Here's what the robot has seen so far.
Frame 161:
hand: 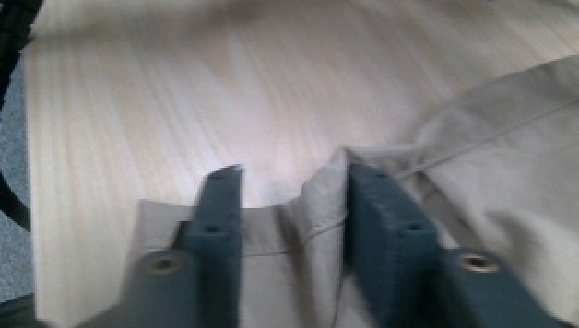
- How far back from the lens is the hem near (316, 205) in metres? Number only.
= 0.09
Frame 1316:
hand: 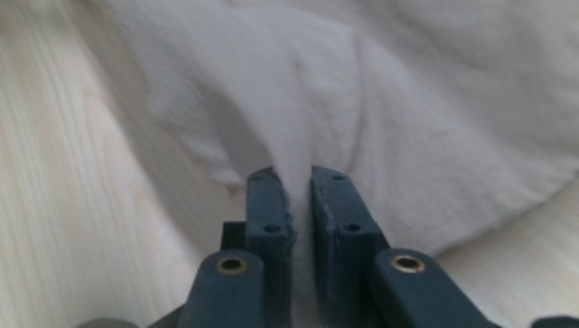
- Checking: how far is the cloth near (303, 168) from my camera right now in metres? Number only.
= 0.11
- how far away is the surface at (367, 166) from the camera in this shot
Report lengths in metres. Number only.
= 0.15
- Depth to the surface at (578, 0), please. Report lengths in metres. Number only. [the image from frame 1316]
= 0.18
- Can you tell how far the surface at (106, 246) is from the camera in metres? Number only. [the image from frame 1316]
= 0.16
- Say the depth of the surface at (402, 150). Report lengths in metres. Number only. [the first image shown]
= 0.11
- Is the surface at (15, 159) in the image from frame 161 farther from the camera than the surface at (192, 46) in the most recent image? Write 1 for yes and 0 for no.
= 1
